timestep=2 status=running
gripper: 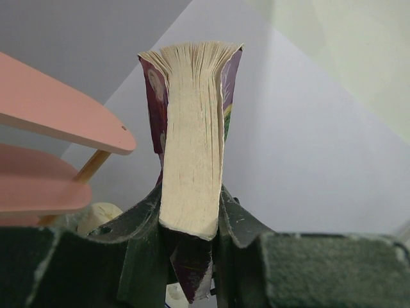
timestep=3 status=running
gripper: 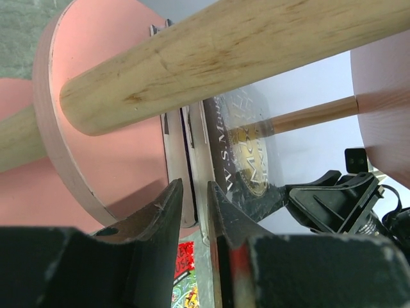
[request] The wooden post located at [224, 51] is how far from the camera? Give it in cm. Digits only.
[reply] 8
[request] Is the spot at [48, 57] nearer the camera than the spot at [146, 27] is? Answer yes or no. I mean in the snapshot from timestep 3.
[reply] Yes
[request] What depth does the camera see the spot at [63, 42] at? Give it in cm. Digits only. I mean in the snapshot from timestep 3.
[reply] 12
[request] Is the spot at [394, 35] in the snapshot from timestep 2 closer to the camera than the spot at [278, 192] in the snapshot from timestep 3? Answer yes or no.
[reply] No
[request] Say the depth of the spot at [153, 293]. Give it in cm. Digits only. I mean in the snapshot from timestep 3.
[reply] 7
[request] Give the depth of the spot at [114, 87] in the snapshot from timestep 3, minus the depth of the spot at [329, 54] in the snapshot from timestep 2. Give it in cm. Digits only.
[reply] -70
